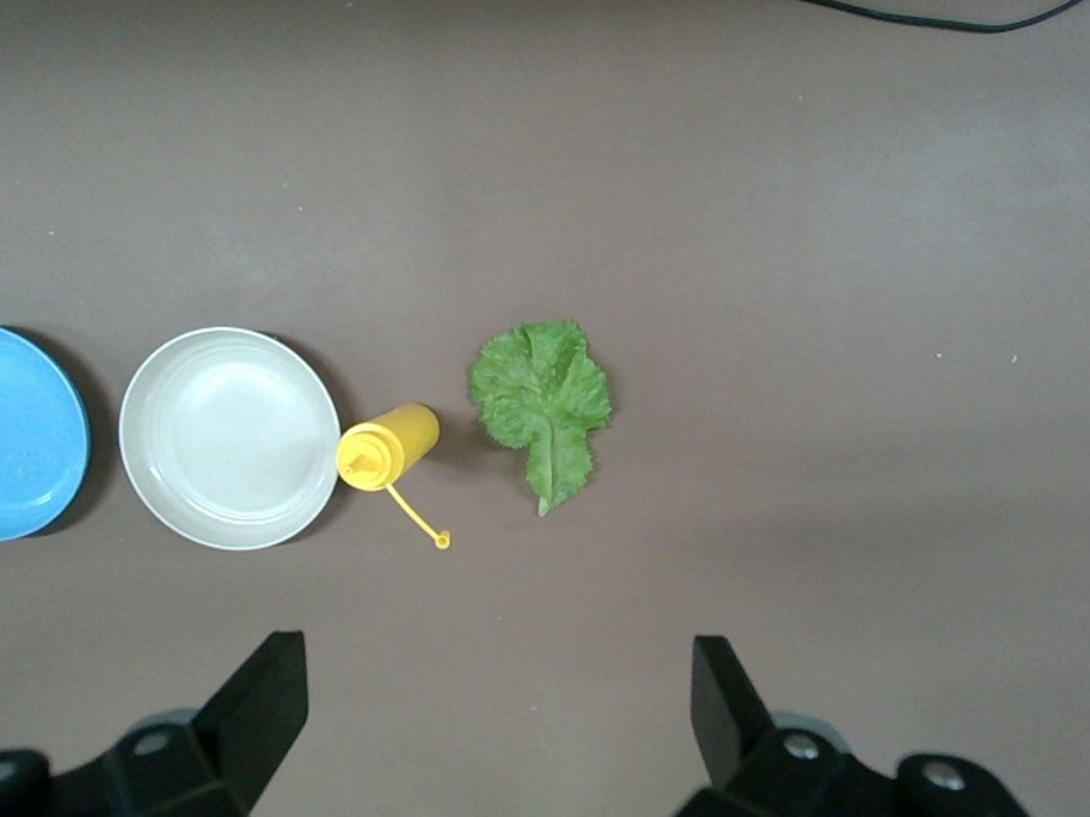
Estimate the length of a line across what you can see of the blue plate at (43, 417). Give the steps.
Physical span ~ 15.5 cm
Edge pixels: (45, 354), (45, 525)
Span in pixels = 525 - 354 = 171 px
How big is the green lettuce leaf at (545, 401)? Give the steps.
Physical span ~ 14.6 cm
Edge pixels: (509, 332), (586, 480)
Span in pixels = sqrt((586 - 509)**2 + (480 - 332)**2) = 167 px
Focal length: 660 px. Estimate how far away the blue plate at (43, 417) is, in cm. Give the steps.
Depth = focal length * physical span / span in pixels = 660 * 15.5 / 171 = 59.8 cm
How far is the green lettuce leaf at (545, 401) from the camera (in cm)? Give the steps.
Depth = focal length * physical span / span in pixels = 660 * 14.6 / 167 = 57.7 cm
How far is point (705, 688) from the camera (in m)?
0.134
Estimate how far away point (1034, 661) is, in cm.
60.4
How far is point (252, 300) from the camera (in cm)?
58.2
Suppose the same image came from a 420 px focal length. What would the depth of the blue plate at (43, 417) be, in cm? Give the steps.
Depth = focal length * physical span / span in pixels = 420 * 15.5 / 171 = 38.1 cm
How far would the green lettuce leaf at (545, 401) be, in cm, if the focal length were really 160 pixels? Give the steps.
Depth = focal length * physical span / span in pixels = 160 * 14.6 / 167 = 14.0 cm
